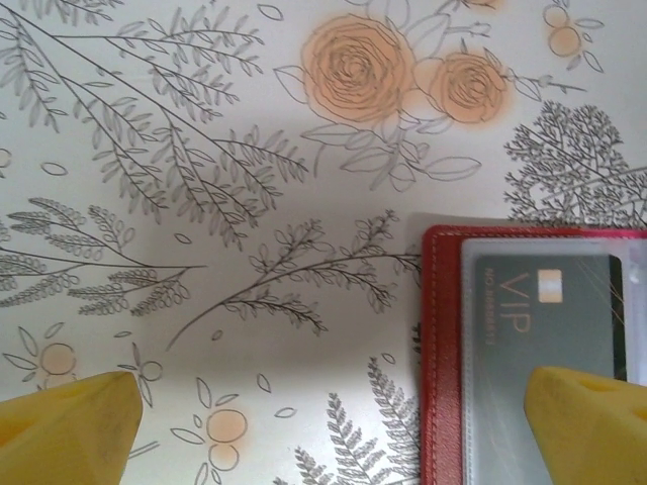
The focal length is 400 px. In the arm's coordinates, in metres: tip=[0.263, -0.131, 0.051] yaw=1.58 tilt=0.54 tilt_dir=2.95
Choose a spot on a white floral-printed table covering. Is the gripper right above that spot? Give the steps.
White floral-printed table covering: at (227, 171)
Where the gripper would land: (319, 354)
Offset right in the picture ≈ -0.031 m
Offset up in the picture ≈ 0.062 m
Picture right, in the arm's axes = (cos(yaw), sin(yaw)) = (cos(1.58), sin(1.58)) = (-0.009, 1.000)
Picture up, in the arm's axes = (-sin(yaw), cos(yaw)) = (-1.000, -0.009)
Move = offset right × picture right + offset up × picture up = -0.031 × (-0.009, 1.000) + 0.062 × (-1.000, -0.009) = (-0.062, -0.032) m
New position = tip + move = (0.263, -0.131) + (-0.062, -0.032) = (0.201, -0.163) m
Length of the move = √((-0.062)² + (-0.032)²) = 0.070 m
Lined up (within 0.02 m)? 0.070 ≥ 0.02, so no
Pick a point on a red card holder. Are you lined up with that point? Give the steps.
Red card holder: at (441, 409)
Where the gripper would land: (319, 354)
Offset right in the picture ≈ 0.040 m
Offset up in the picture ≈ -0.018 m
Picture right, in the arm's axes = (cos(yaw), sin(yaw)) = (cos(1.58), sin(1.58)) = (-0.009, 1.000)
Picture up, in the arm's axes = (-sin(yaw), cos(yaw)) = (-1.000, -0.009)
Move = offset right × picture right + offset up × picture up = 0.040 × (-0.009, 1.000) + (-0.018) × (-1.000, -0.009) = (0.018, 0.040) m
New position = tip + move = (0.263, -0.131) + (0.018, 0.040) = (0.281, -0.091) m
Length of the move = √(0.018² + 0.040²) = 0.044 m
Lined up (within 0.02 m)? 0.044 ≥ 0.02, so no
